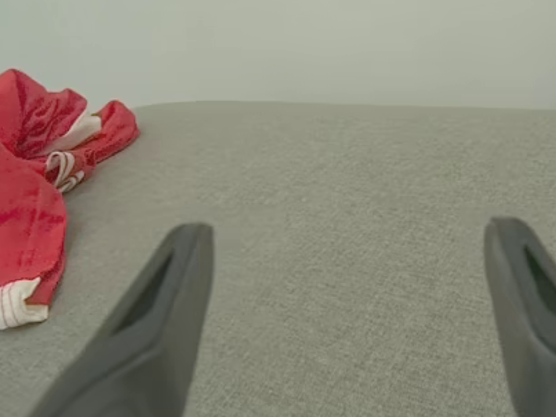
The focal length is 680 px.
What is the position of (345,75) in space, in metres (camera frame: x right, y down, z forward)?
(0.073, -0.142, 0.719)

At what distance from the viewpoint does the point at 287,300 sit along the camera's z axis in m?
0.29

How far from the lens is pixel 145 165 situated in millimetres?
489

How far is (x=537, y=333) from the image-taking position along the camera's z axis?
84 mm

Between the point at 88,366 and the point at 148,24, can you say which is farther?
the point at 148,24

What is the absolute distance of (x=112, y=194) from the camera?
45.8 cm

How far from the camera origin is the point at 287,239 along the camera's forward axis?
0.34 metres

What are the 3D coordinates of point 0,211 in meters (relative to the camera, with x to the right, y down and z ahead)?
(-0.151, 0.002, 0.399)

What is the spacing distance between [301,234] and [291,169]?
84 mm

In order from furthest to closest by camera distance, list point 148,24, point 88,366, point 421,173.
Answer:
point 148,24, point 421,173, point 88,366

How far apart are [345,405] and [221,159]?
0.25m

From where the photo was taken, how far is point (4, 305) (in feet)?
1.14

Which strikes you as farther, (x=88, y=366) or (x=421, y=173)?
(x=421, y=173)

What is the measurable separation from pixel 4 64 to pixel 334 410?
1.02m

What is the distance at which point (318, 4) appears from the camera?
0.69m

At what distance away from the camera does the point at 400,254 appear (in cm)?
29.7

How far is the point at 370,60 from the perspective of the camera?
0.69 metres

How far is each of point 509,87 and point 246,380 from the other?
0.45 metres

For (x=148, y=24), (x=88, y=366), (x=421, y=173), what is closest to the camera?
(x=88, y=366)

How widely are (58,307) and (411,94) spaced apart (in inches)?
17.18

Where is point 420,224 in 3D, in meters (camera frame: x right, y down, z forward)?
(0.067, 0.007, 0.315)

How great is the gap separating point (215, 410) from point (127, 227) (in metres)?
0.18
